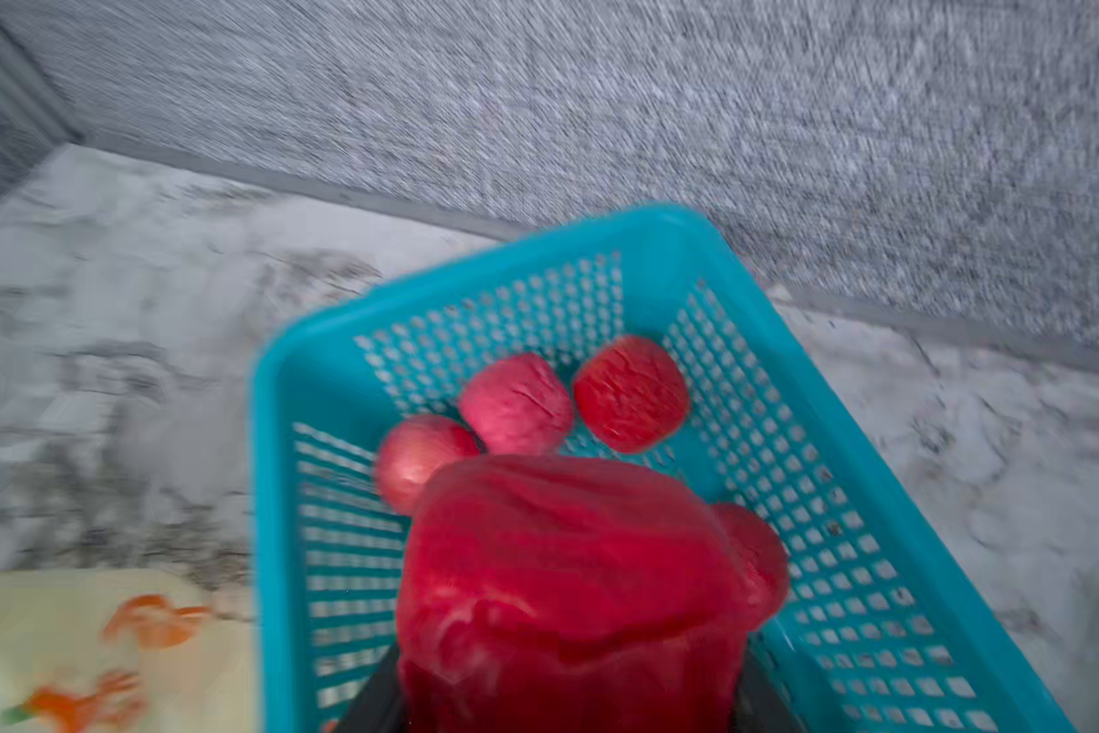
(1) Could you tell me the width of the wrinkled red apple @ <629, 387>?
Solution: 7.0 centimetres
